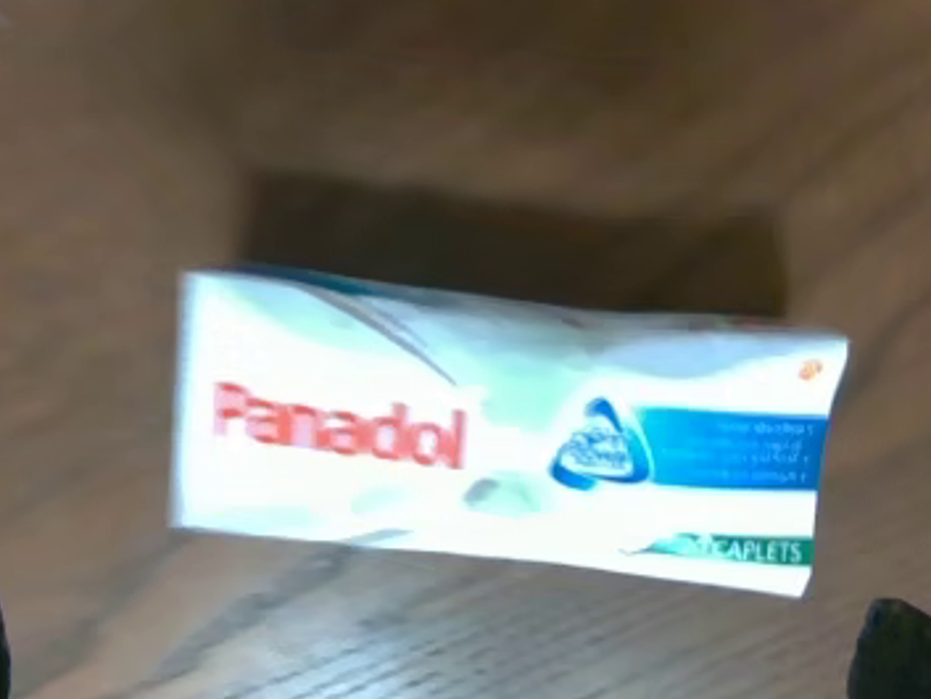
Input: How far is it, along the gripper's heading, from the fingertips to the white Panadol box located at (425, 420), in inches?
Output: Roughly 2.5 in.
